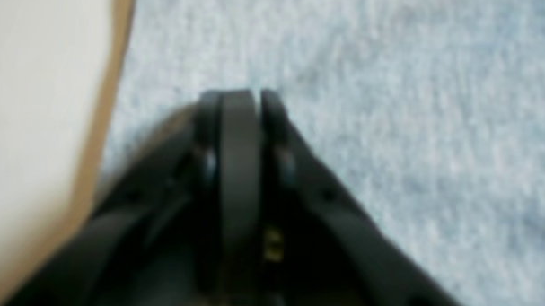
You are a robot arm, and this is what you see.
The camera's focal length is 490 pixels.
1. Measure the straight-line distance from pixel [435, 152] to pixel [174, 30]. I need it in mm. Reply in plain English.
About 81 mm.
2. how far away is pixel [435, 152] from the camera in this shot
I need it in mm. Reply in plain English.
Its depth is about 130 mm.
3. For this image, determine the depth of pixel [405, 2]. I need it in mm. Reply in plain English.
Estimated at 137 mm.
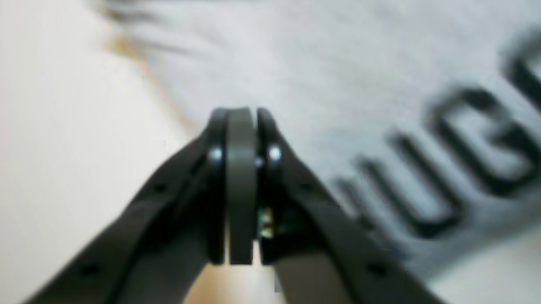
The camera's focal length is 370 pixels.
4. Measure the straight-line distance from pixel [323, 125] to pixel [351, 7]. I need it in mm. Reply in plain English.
About 54 mm.
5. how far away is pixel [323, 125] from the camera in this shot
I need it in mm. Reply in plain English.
Its depth is about 167 mm.
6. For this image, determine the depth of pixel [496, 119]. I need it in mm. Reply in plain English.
Estimated at 144 mm.
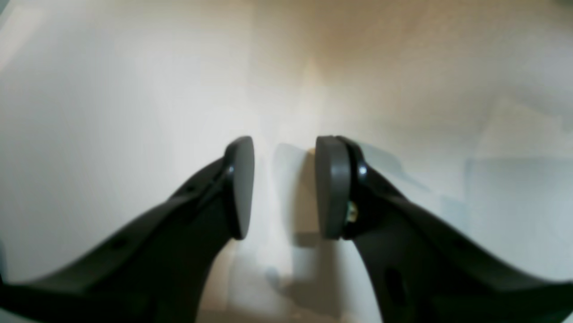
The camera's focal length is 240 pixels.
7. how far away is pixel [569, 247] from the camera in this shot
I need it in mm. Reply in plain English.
Its depth is about 101 mm.
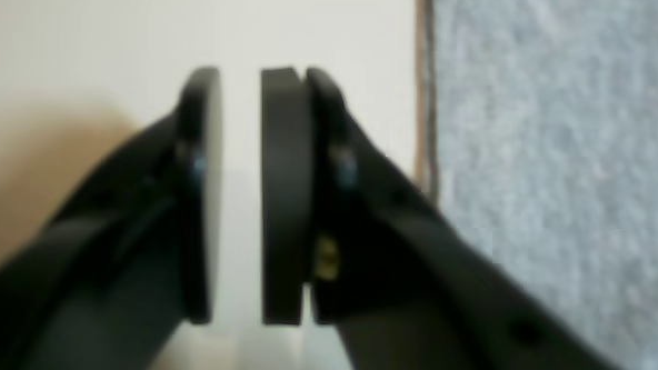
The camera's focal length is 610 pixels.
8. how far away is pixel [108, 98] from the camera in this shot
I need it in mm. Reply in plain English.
Its depth is about 191 mm.
